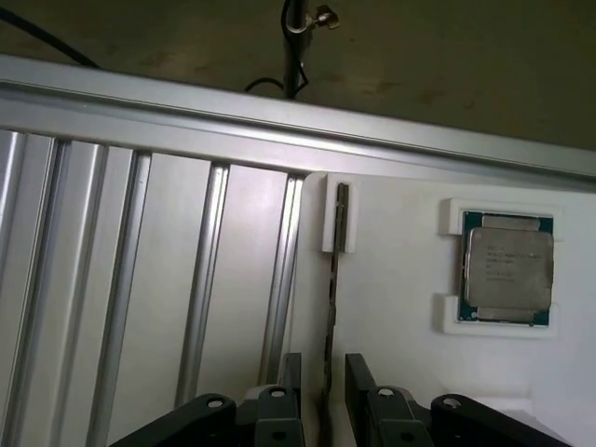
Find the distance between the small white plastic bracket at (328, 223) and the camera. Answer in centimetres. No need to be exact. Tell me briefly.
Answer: About 16cm from the camera.
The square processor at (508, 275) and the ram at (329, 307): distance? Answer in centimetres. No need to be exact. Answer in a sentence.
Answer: They're about 9cm apart.
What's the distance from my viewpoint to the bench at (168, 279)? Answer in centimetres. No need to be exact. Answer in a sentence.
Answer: The camera is 18cm from the bench at (168, 279).
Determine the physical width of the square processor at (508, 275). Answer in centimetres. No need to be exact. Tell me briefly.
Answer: Maybe 4cm.
